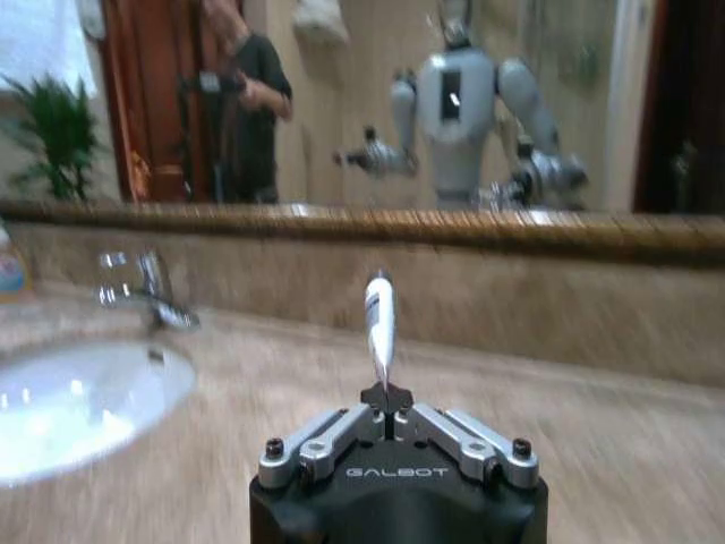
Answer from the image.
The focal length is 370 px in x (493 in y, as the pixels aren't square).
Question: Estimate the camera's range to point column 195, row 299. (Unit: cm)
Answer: 82.5 centimetres

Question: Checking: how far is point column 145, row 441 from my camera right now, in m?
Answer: 0.458 metres

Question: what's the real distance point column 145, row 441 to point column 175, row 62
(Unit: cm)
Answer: 219.1 centimetres

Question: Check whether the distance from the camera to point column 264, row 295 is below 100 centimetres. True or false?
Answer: true

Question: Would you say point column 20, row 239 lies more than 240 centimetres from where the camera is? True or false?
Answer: false

